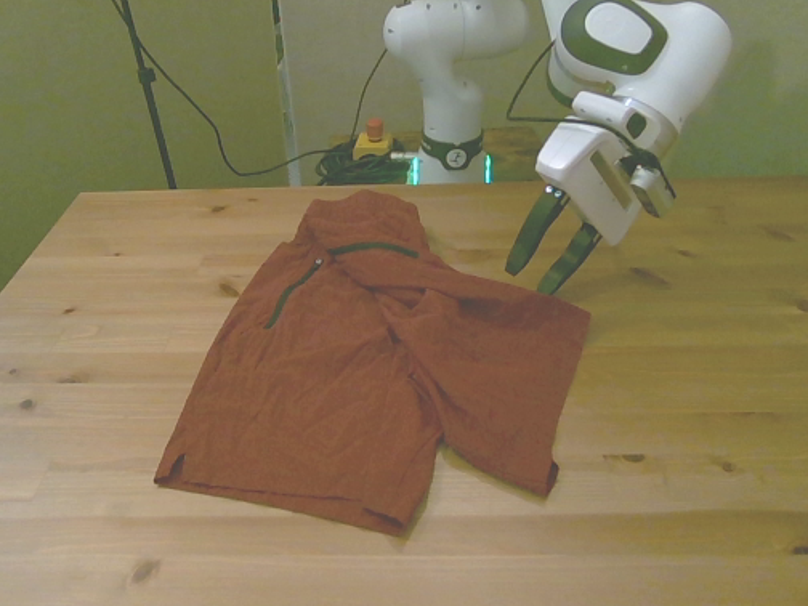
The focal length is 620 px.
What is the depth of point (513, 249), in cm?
66.2
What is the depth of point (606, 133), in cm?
61.0
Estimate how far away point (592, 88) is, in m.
0.719
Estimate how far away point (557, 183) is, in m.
0.638
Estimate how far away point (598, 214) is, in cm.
68.3
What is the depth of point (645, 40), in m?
0.640
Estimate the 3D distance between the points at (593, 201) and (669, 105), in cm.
12.3
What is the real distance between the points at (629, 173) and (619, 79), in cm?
10.2
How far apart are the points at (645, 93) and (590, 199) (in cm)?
12.3
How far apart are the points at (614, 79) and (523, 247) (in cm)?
20.9
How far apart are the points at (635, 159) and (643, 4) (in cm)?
16.8
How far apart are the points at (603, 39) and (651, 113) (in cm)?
9.2
